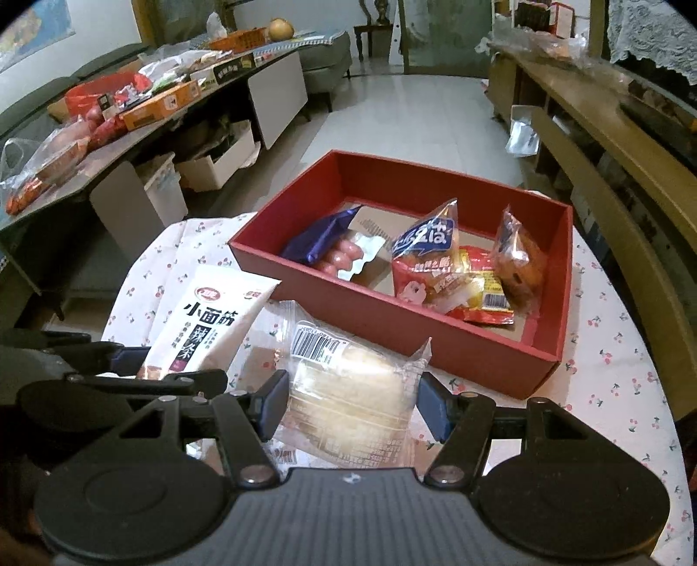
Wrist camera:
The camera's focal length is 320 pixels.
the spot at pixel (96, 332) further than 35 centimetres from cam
yes

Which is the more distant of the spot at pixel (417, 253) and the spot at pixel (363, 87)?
the spot at pixel (363, 87)

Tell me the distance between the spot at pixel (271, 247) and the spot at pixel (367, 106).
151.5 centimetres

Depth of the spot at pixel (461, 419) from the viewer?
8.1 centimetres

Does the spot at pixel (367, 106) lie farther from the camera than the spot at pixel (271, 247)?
yes

